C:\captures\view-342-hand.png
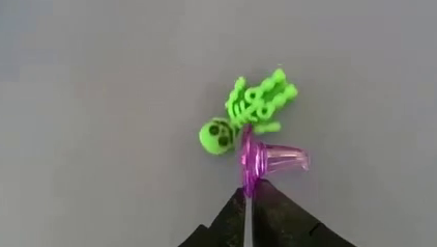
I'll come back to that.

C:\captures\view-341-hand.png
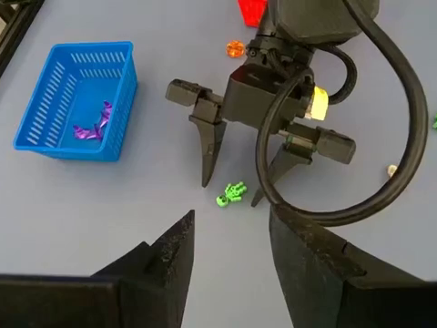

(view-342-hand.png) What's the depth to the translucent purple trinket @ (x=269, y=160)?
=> 4.4 inches
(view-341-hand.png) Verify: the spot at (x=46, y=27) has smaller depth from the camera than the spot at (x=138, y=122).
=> no
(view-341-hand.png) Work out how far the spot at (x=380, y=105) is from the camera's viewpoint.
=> 13.7 inches
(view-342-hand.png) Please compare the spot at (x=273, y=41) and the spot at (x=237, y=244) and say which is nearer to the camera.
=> the spot at (x=237, y=244)
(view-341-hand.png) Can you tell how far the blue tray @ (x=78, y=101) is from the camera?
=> 15.4 inches
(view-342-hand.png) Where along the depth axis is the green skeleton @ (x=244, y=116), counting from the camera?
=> 4.1 inches
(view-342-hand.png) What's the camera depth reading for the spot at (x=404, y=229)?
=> 4.4 inches
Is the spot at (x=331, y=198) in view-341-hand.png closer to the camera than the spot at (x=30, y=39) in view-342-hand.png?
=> no
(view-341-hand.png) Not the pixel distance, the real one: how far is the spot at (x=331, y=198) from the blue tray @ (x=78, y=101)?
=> 13.4 inches
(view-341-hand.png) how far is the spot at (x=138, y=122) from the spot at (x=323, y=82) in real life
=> 9.2 inches
